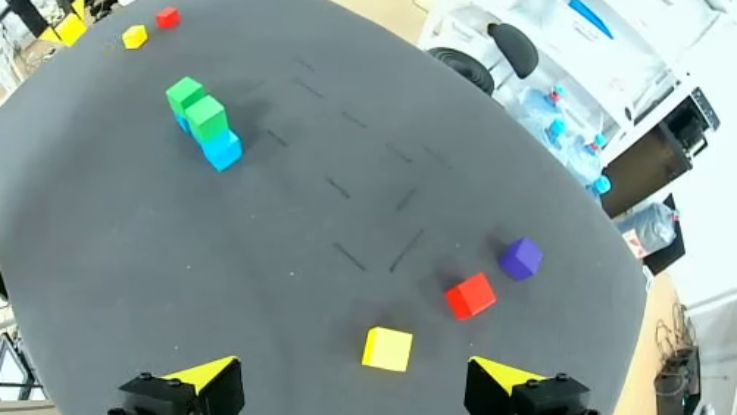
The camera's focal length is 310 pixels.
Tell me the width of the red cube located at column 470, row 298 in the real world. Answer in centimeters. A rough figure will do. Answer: 4cm
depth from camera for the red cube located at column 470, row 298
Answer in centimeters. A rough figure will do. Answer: 26cm
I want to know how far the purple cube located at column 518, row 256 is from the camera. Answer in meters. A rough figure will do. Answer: 0.28m
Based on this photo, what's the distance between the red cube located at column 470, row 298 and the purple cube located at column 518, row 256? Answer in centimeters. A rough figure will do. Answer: 7cm
